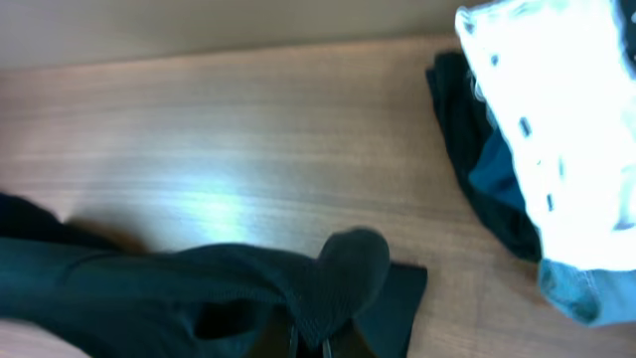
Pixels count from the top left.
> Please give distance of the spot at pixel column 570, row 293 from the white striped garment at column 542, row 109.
Roughly 153 millimeters.
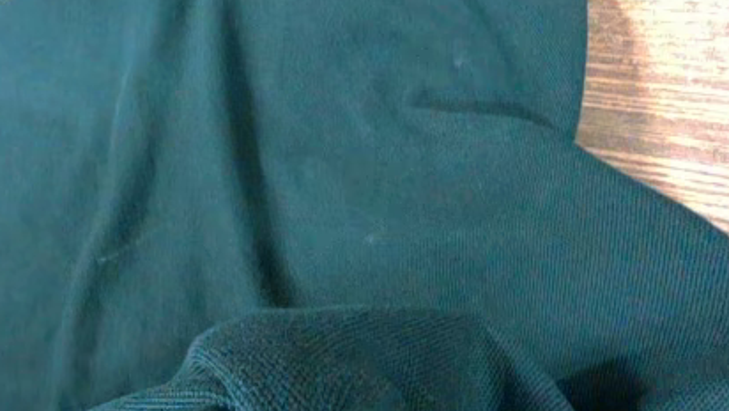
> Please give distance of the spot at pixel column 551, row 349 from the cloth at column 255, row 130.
Roughly 132 millimeters.
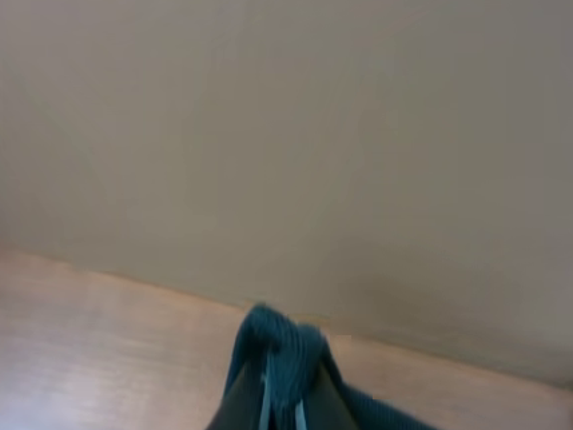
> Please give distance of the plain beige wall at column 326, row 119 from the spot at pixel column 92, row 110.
Roughly 234 millimeters.
